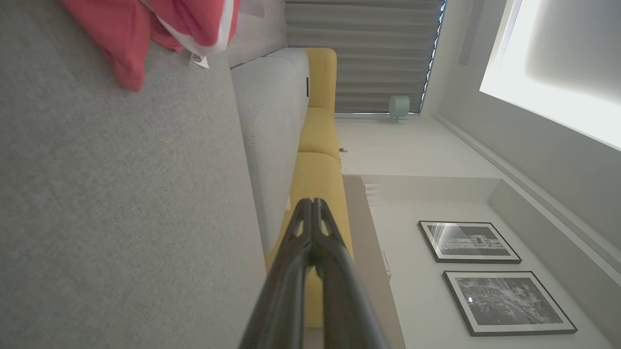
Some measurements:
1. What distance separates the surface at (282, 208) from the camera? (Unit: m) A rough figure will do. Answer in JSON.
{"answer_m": 1.0}
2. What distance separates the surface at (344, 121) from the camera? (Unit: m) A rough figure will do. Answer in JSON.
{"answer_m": 3.5}
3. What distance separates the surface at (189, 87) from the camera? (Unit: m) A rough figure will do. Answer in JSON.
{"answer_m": 0.2}
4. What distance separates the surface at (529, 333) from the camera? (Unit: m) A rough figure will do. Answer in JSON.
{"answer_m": 1.3}
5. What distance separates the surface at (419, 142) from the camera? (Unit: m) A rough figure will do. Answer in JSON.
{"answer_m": 2.9}
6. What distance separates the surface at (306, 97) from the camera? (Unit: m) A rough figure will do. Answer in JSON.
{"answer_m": 2.0}
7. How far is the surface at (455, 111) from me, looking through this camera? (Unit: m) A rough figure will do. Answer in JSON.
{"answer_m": 3.3}
